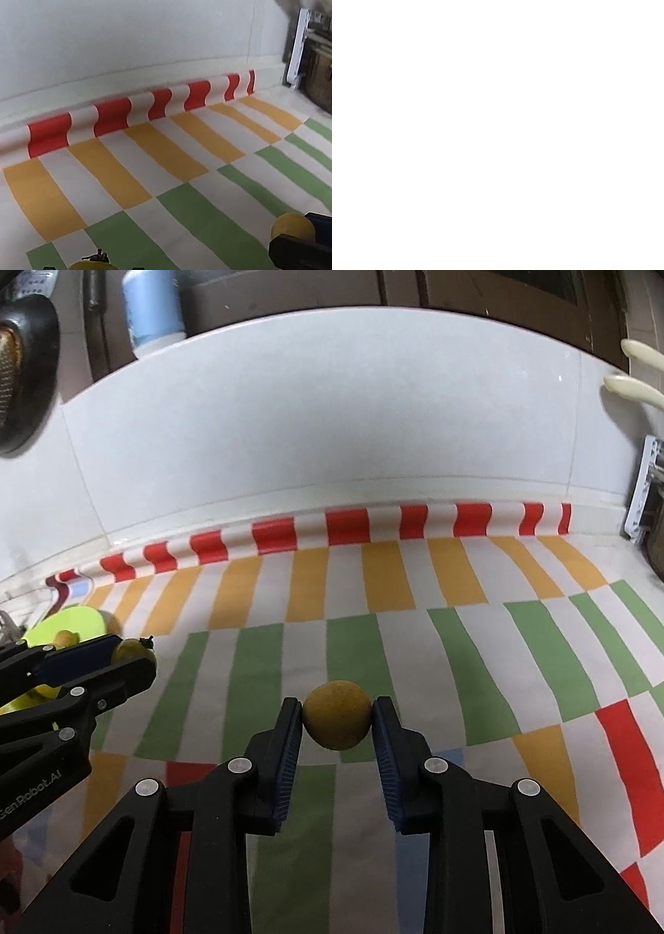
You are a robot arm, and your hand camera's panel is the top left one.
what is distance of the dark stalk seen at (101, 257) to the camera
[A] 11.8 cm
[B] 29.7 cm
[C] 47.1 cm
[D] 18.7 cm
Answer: [A]
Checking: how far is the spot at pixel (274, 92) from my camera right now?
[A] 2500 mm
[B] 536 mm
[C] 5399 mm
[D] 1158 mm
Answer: [B]
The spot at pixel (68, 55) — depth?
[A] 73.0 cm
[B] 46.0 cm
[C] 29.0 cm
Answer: [C]
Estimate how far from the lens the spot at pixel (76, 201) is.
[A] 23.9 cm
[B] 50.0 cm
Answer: [A]
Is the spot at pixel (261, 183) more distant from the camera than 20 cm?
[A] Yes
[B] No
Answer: [A]
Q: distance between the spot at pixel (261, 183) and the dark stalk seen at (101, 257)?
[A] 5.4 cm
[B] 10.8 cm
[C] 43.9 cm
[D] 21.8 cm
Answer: [D]
